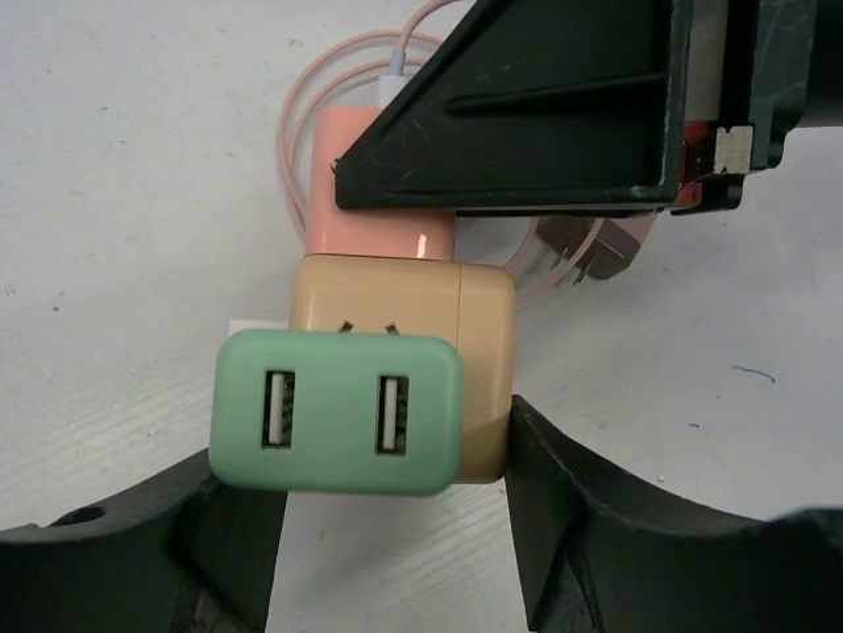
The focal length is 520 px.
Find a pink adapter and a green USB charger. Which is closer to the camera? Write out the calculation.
Pink adapter: pixel (405, 234), depth ≈ 13.5 cm
Green USB charger: pixel (323, 412), depth ≈ 8.1 cm
Depths: 8.1 < 13.5
Answer: green USB charger
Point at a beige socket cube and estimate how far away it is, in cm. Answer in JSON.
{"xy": [461, 303], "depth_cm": 12.8}
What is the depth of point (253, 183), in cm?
22.6
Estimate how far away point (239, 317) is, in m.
0.214
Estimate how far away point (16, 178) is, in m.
0.209
